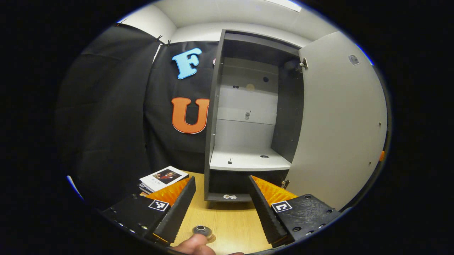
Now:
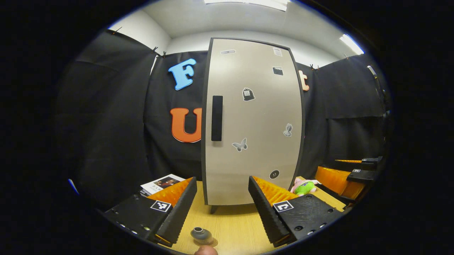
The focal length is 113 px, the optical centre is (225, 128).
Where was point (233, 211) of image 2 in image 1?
[231, 204]
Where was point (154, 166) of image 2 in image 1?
[153, 157]
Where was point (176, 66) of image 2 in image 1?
[181, 55]
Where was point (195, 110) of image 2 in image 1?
[197, 101]
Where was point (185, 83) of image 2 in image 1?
[189, 73]
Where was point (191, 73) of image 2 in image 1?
[196, 63]
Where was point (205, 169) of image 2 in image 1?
[207, 162]
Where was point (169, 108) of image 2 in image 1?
[171, 97]
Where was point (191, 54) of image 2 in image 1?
[197, 43]
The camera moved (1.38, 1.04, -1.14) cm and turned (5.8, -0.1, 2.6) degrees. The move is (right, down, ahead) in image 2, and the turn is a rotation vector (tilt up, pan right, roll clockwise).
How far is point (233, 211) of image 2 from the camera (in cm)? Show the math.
In image 1: (231, 204)
Lens distortion: too large to triangulate
Depth ≈ 44.0 cm
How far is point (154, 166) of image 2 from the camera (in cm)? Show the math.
In image 1: (153, 157)
Lens distortion: too large to triangulate
Depth ≈ 78.7 cm
